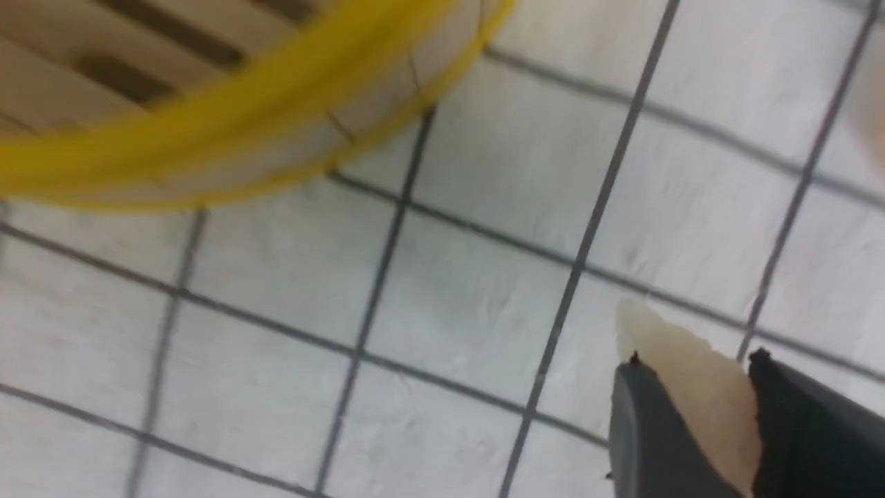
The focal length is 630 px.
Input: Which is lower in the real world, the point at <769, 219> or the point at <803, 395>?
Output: The point at <769, 219>.
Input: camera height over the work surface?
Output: 17.7 cm.
